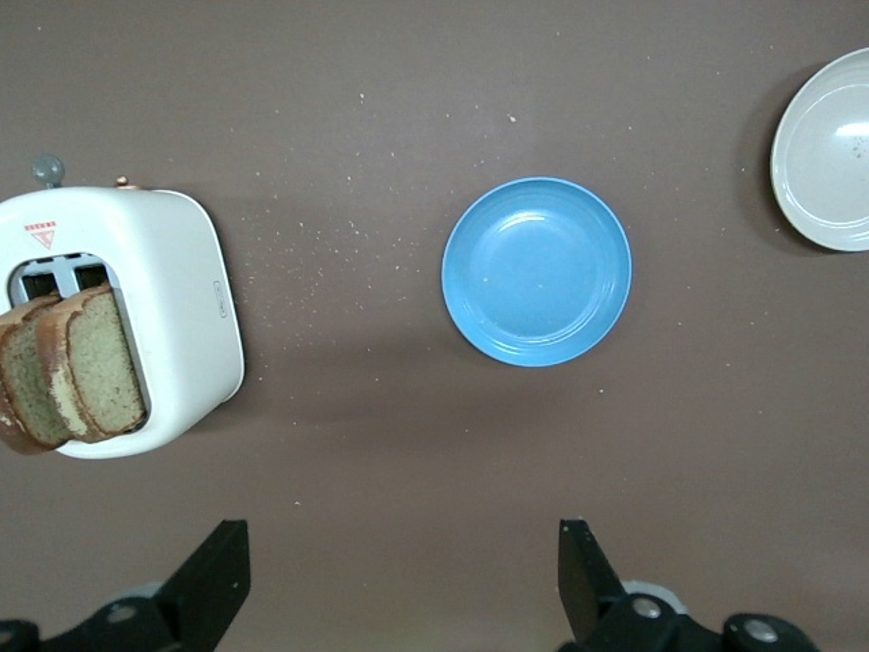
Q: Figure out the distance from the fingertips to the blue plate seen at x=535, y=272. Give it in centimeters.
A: 43.5 centimeters in a straight line.
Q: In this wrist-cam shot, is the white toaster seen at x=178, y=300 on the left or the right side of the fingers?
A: Going by the photo, left.
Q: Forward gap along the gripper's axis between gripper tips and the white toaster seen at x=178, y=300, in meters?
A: 0.289 meters.
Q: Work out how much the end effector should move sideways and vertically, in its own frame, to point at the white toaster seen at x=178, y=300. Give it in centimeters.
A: You'd move 21.2 centimeters to the left and 6.3 centimeters up.
